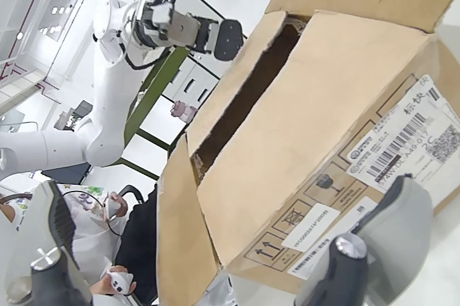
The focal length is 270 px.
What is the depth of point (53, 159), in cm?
60.4
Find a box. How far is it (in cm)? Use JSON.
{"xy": [343, 94], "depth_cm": 20.0}
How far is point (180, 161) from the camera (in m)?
0.451
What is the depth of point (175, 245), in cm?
33.7
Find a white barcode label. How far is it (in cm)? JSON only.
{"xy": [421, 138], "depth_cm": 19.5}
